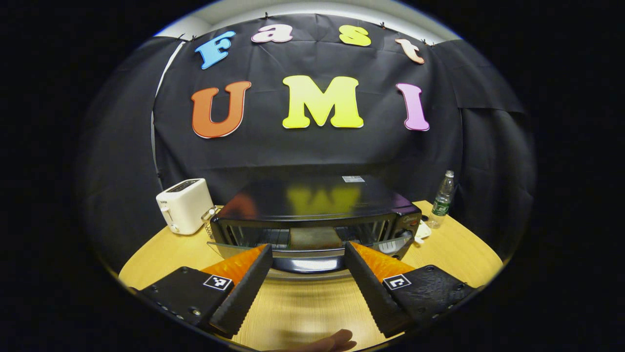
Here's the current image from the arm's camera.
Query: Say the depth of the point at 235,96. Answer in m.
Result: ~0.509 m
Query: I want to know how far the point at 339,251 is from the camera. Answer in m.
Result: ~0.144 m
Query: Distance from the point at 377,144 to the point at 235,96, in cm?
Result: ~63.7 cm
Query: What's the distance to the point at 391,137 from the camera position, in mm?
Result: ~571 mm
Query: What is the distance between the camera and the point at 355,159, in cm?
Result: ~59.2 cm
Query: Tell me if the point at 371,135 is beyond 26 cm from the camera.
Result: Yes
